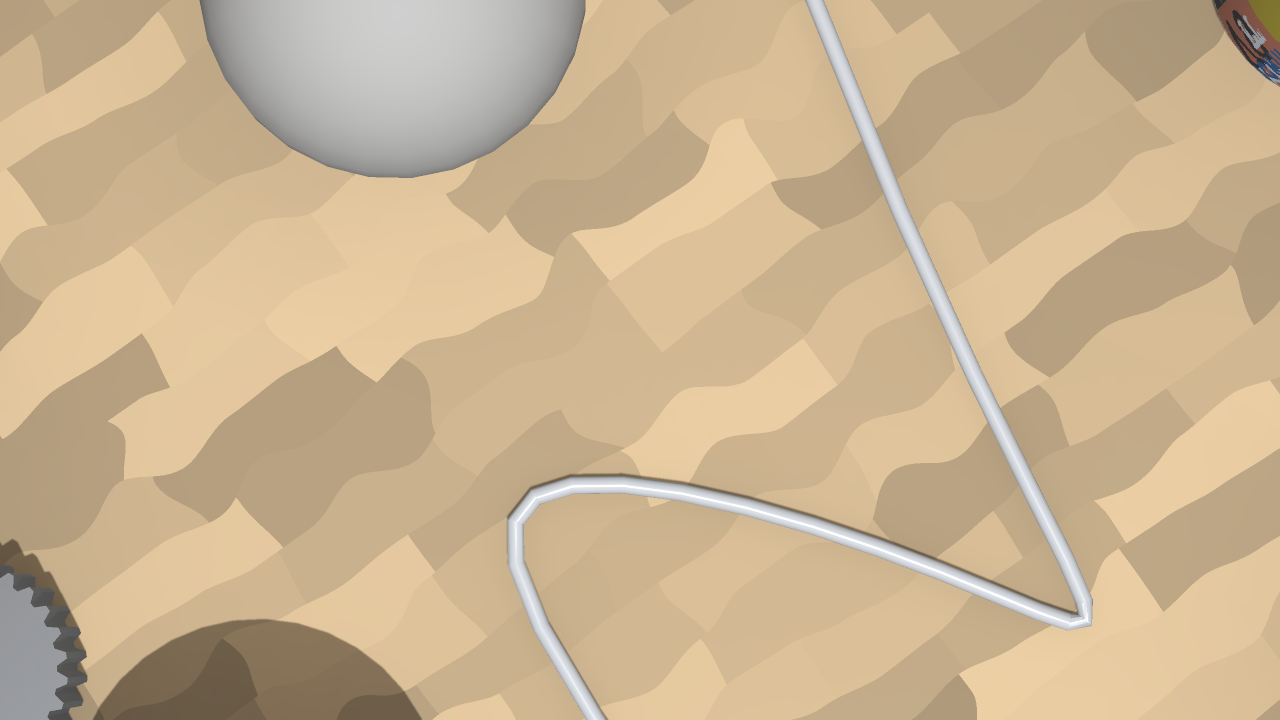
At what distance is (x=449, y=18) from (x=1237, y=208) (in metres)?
0.155

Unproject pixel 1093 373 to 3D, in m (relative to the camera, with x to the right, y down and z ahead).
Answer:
(0.082, 0.002, 0.635)

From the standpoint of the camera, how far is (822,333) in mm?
635

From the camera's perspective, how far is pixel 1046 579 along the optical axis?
632 mm

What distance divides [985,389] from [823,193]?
0.046m

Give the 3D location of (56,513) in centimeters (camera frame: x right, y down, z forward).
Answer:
(-10.5, 2.8, 63.3)

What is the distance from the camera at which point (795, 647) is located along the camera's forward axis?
2.071 feet

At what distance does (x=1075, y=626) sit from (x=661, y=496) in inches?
3.06

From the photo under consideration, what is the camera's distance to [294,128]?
59.2cm

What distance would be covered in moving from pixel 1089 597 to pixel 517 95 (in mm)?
139

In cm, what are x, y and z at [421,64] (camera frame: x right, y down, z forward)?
(-3.6, -4.9, 57.8)

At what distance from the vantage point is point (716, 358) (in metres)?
0.635

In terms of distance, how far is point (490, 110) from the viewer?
0.590 meters

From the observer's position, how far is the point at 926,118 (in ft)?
2.094

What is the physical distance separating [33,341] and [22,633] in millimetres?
57

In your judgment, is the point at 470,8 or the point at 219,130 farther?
the point at 219,130

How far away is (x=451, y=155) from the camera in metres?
0.597

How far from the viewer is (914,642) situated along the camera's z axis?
0.631 metres

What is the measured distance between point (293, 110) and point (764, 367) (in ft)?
0.337
